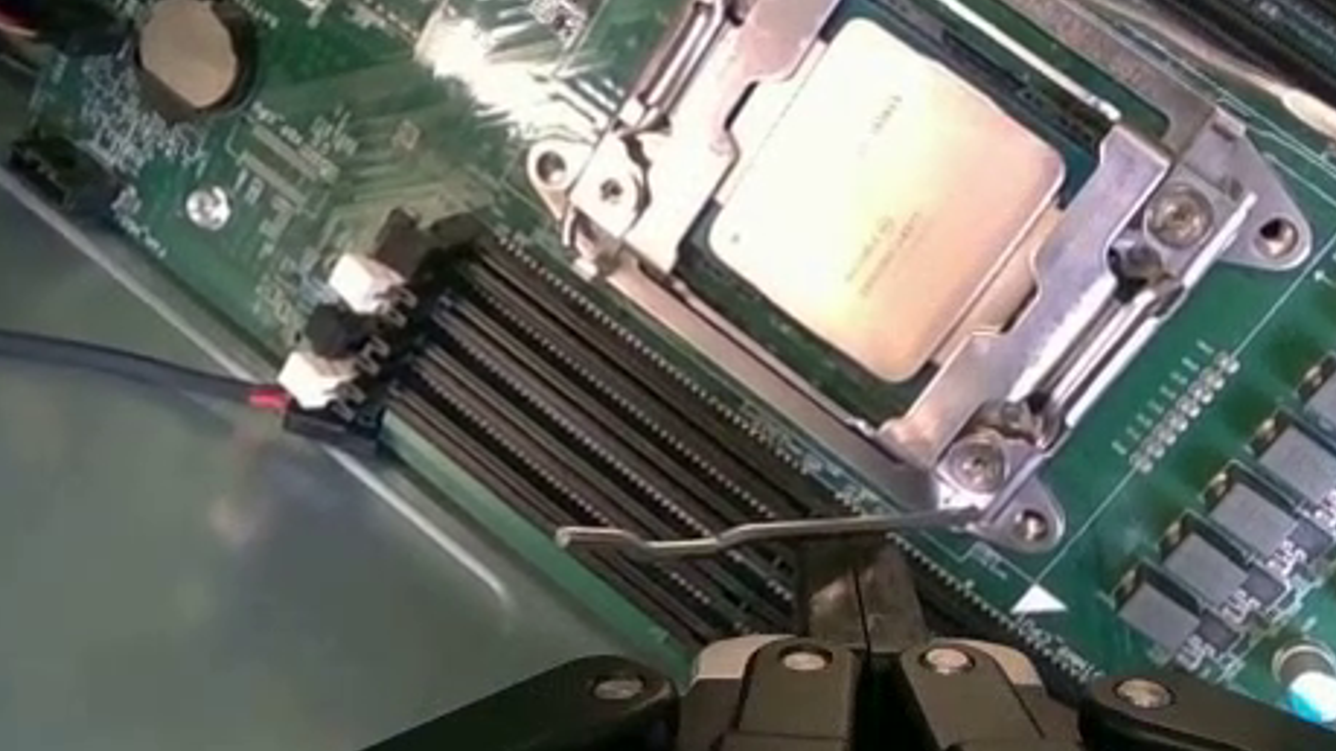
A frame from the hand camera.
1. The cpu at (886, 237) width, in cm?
3.8 cm or so.
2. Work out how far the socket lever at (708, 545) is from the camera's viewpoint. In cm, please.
Close to 19.0 cm.
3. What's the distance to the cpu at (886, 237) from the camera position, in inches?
The depth is 6.5 in.
